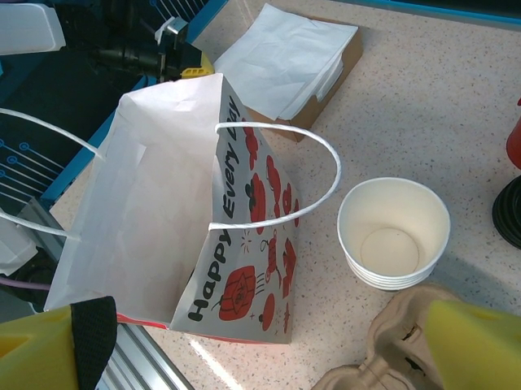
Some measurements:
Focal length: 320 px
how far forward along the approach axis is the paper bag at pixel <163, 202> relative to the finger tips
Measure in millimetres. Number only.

258

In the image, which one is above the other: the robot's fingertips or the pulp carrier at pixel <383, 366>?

the robot's fingertips

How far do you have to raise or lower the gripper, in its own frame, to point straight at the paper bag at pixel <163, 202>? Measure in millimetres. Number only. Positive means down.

95

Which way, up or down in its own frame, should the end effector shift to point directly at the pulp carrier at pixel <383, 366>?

down

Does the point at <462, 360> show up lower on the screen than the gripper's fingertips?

yes

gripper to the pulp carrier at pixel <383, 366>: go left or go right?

right

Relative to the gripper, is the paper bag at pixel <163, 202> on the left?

yes

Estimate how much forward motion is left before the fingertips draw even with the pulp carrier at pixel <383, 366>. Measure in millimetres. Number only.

130

